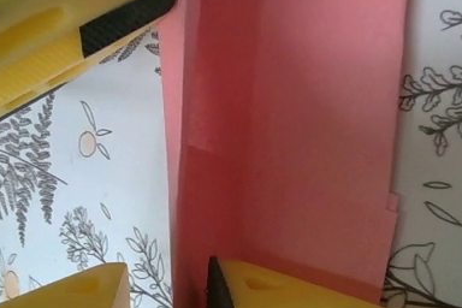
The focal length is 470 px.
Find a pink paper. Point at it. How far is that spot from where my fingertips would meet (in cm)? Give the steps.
Where the fingertips would meet: pixel (173, 282), depth ≈ 9.3 cm
Pink paper: pixel (285, 94), depth ≈ 9.4 cm
Forward = object depth - fingertip depth = 9.4 - 9.3 = 0.1 cm
Right of the fingertips ≈ 2.3 cm
Down from the fingertips ≈ -3.7 cm
Distance = √(forward² + right² + down²) = √(0.1² + 2.3² + (-3.7)²) = 4.4 cm
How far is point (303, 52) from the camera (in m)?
0.092
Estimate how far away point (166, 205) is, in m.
0.118
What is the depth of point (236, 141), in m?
0.101
